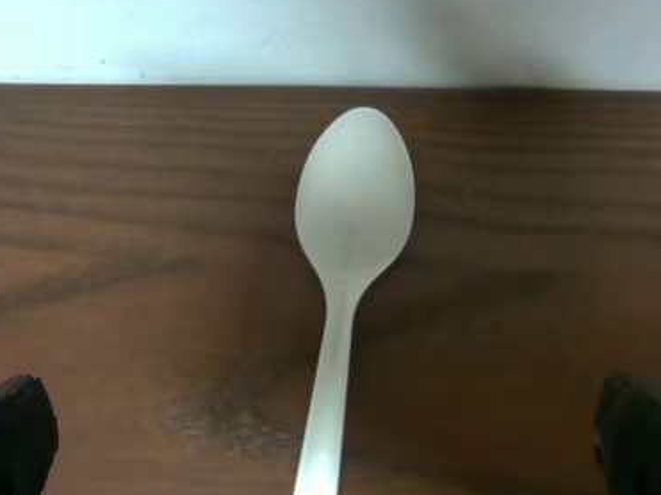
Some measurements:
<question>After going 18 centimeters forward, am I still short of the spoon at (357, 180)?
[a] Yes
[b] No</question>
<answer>[b]</answer>
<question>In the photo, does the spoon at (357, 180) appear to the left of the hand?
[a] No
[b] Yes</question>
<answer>[a]</answer>
